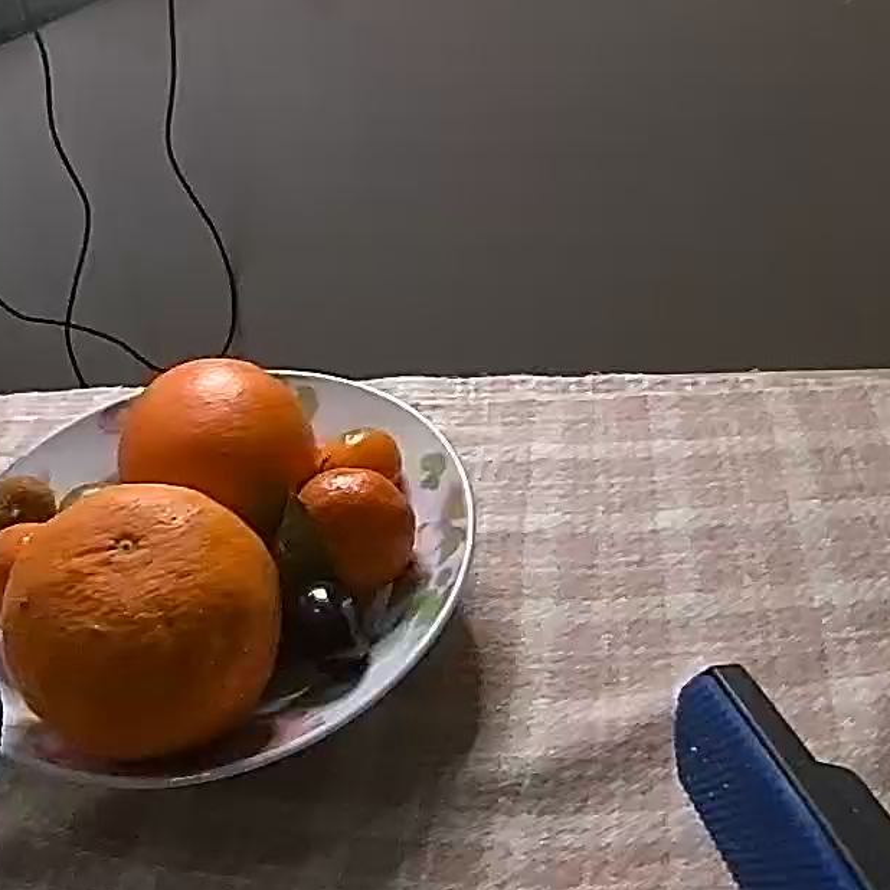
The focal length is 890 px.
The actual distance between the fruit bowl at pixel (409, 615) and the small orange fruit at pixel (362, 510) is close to 0.032 m.
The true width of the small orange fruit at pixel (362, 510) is 0.026 m.
